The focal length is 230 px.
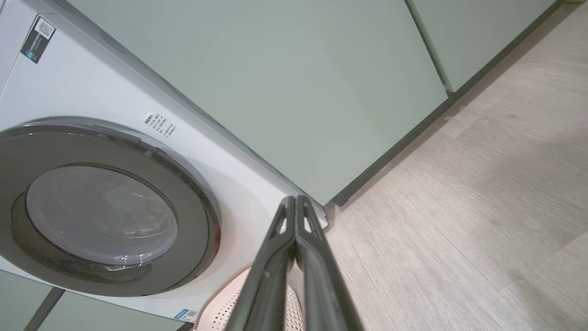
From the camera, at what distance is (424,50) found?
19.89 inches

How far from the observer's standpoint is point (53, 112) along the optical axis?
389 millimetres

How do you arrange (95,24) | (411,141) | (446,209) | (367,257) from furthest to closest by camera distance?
(411,141) → (367,257) → (446,209) → (95,24)

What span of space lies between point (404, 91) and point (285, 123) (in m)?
0.28

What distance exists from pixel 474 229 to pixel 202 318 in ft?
2.38

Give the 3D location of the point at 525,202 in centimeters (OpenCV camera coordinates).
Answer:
(42.4, 6.6, 40.3)

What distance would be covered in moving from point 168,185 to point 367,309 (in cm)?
50.1

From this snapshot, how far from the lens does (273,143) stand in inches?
20.60

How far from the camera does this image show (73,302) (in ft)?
2.04

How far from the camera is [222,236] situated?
599 millimetres

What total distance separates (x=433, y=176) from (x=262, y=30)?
1.651 ft

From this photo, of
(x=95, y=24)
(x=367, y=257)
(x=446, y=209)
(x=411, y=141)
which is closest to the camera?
(x=95, y=24)

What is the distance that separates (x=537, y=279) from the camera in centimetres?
32.7

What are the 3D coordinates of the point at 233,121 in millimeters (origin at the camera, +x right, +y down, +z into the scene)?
(-123, -89, 481)

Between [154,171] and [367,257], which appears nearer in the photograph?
[154,171]

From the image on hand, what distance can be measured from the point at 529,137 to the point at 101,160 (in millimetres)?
851

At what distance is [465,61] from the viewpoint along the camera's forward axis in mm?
537

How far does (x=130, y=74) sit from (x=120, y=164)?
0.17 metres

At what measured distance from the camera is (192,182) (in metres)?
0.47

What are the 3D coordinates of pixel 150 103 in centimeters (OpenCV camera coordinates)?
(-25.6, -11.1, 41.8)

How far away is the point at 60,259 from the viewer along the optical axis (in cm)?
51.3

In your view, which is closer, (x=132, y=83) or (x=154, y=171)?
(x=132, y=83)
